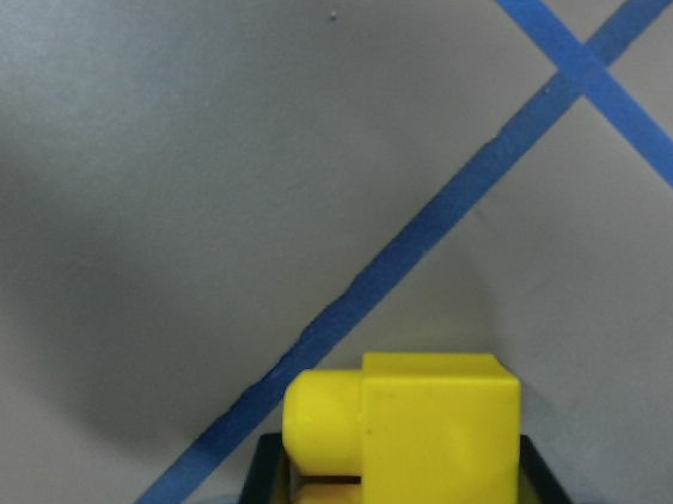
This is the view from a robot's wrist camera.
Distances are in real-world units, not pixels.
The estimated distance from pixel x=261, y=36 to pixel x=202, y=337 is 8.8 cm.
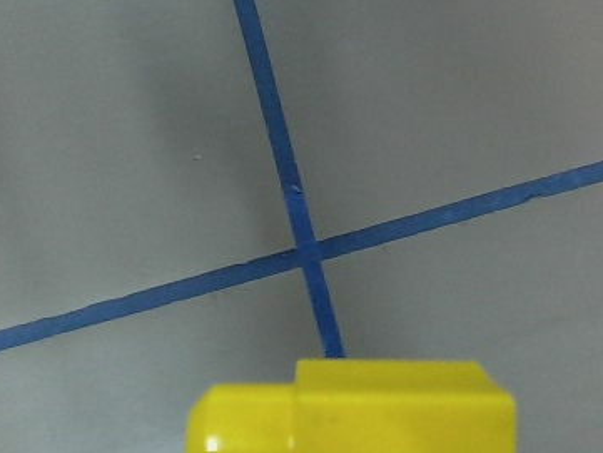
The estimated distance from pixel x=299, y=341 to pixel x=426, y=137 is 12.2 cm.
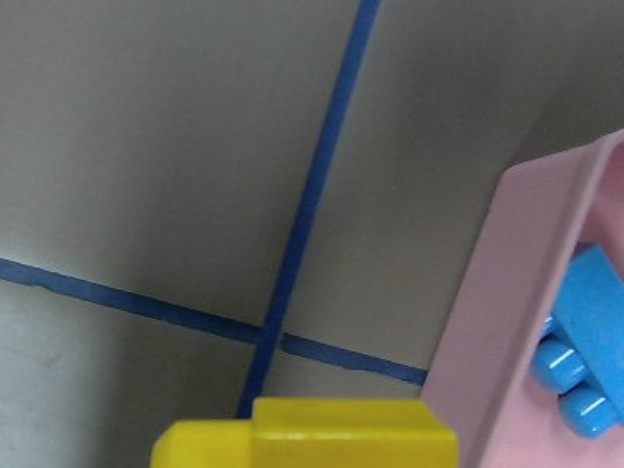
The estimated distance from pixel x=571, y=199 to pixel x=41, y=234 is 24.7 cm.
